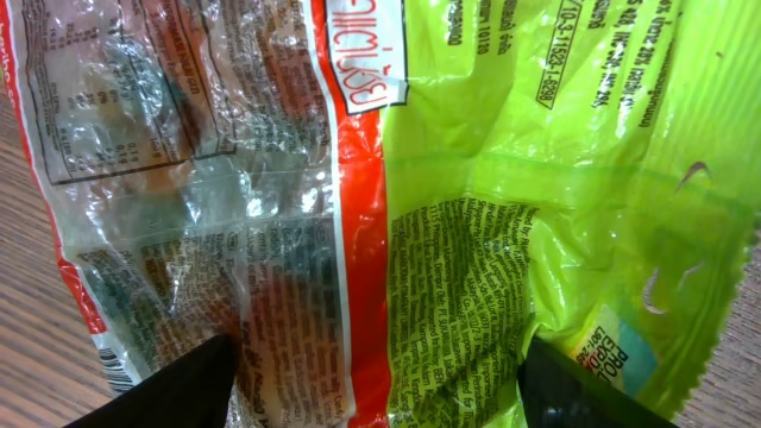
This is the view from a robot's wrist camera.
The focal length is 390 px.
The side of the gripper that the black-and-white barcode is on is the left.
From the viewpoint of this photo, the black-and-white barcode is 0.09 metres away.
